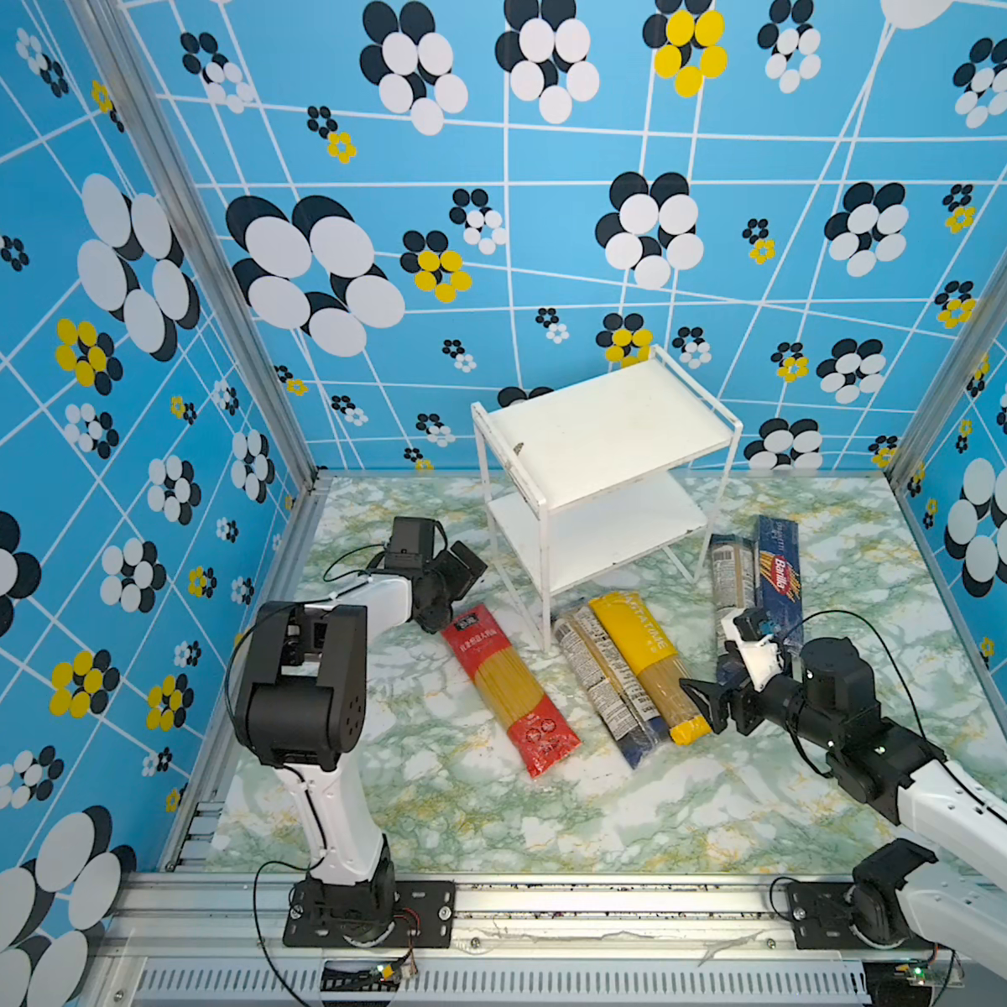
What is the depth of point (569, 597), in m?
1.046
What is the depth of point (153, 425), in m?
0.798
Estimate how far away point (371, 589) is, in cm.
66.5
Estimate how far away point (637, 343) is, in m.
1.052
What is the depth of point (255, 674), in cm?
52.5
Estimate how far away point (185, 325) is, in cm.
88.6
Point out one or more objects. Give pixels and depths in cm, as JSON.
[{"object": "clear blue spaghetti bag", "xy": [589, 652], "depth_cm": 94.2}, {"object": "white metal two-tier shelf", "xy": [587, 476], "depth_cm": 76.6}, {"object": "clear dark spaghetti bag", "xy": [733, 559], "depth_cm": 105.5}, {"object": "dark blue spaghetti box", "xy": [771, 534], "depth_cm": 108.3}]
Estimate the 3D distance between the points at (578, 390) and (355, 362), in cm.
44.3
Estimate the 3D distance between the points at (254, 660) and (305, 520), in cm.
70.8
